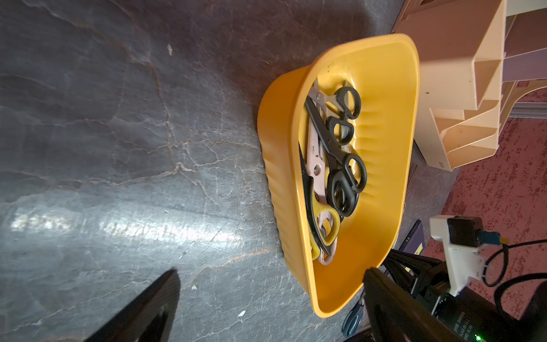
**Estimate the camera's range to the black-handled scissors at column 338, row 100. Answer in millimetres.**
201

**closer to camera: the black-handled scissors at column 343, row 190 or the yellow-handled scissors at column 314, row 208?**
yellow-handled scissors

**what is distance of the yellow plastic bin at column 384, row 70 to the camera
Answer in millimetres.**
189

